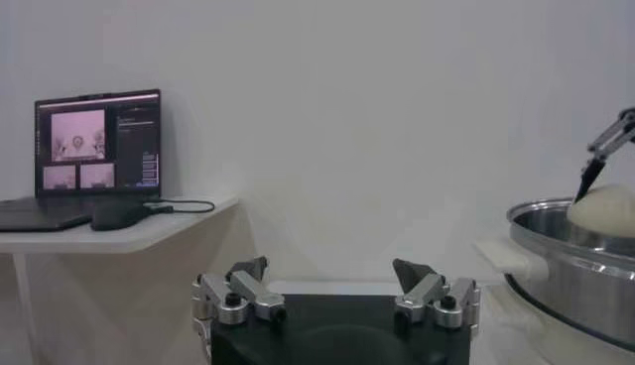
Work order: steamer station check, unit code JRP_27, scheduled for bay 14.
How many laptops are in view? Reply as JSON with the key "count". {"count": 1}
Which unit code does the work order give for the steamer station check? The work order gives the unit code JRP_27.
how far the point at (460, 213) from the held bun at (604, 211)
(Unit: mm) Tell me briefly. Approximately 317 millimetres.
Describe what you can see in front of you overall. A laptop with its screen on sits on a white shelf at the left, in front of a plain pale wall. At the right, a robotic gripper touches a rounded, pale item at a round metal pot. Two metal gripper fingers with dark tips show at the bottom, on either side of a black surface.
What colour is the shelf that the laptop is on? The shelf under the laptop is white.
